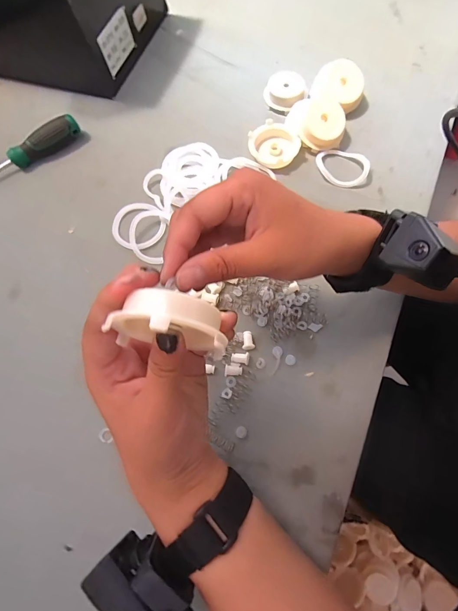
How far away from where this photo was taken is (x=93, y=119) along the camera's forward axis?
434 millimetres

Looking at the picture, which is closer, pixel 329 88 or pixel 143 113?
pixel 329 88

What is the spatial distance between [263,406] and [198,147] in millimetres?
299

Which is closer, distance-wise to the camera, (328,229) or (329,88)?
(328,229)

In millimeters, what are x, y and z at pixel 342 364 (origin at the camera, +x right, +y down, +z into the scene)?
(106, 53, 293)

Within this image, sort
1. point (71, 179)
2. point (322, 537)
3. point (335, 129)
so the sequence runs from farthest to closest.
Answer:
1. point (71, 179)
2. point (335, 129)
3. point (322, 537)

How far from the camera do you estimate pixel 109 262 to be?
0.359 m

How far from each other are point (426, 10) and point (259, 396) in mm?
574

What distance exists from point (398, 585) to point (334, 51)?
0.878m

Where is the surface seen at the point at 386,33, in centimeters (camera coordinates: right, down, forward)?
(22.3, -38.2, 43.3)

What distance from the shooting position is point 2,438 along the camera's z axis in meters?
0.312

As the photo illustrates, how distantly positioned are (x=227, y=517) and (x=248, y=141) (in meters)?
0.365

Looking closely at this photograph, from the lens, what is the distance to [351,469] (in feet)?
0.874

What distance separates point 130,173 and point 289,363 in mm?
291

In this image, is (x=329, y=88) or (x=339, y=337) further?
(x=329, y=88)

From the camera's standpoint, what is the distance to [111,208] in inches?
15.29

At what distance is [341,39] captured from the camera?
454 millimetres

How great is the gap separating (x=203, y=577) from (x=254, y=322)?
190 millimetres

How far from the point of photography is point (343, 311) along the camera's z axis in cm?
30.4

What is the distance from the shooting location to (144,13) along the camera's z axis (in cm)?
44.4

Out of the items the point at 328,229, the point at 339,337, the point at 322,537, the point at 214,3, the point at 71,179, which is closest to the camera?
the point at 328,229

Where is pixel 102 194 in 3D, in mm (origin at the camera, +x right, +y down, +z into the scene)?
(-144, -130, 397)

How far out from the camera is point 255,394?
11.48 inches
